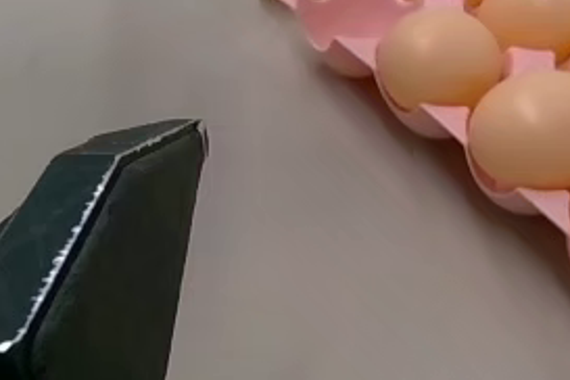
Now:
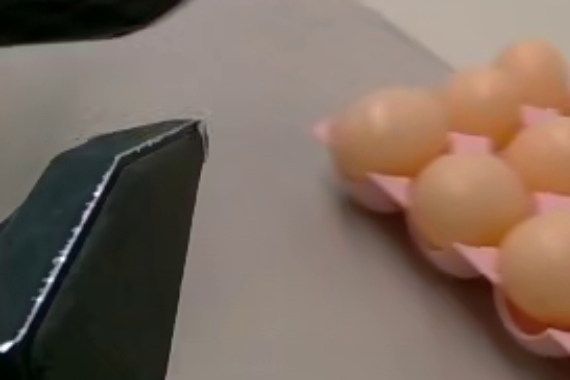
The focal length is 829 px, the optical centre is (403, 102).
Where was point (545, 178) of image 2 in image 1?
[521, 32]
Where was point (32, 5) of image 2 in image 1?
moved
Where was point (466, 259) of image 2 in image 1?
[437, 122]
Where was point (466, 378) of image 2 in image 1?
[441, 238]
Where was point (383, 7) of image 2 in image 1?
out of view
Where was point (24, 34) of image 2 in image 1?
moved
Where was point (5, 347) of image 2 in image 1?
on the gripper
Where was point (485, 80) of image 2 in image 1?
out of view
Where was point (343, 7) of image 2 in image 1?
out of view
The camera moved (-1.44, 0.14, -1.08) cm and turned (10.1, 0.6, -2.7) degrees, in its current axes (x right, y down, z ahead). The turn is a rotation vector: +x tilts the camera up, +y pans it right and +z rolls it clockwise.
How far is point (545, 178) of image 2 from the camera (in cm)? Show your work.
Match in image 1: (521, 32)
Lens distortion: small
Without the rotation = (521, 32) rotated by (-10.1, -0.6, 2.7) degrees = (512, 184)
Shift in x = 512 - 545 = -33 px
Pixels from centre = 512 - 403 = 109 px
Depth = (focal length * move right - pixels from centre * move ahead) / shift = (829 * (-1.44) - 109 * (-1.08)) / (-33) = (-1193.76 - (-117.72)) / (-33) = -1076.04 / (-33) = 32.6 cm
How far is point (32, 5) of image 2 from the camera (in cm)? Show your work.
Match in image 1: it moved, so can't triangulate
Depth by eye ~ 25.0 cm
